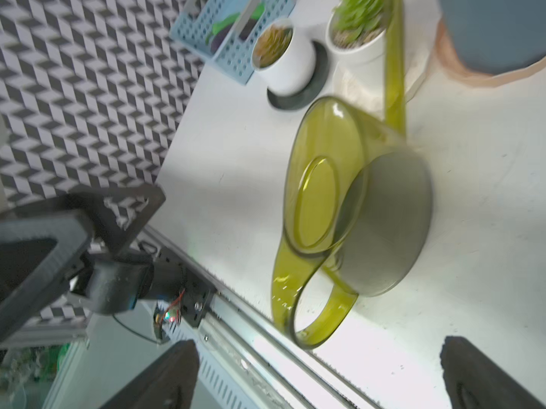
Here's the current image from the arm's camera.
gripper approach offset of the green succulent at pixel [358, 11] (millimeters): 252
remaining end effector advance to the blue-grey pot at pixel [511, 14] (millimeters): 172
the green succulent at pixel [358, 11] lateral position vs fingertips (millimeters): right: 57
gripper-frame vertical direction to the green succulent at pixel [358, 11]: up
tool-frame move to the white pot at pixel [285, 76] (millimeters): left: 26, up: 73, forward: 366
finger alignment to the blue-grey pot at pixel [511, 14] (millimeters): right: 158, up: 120
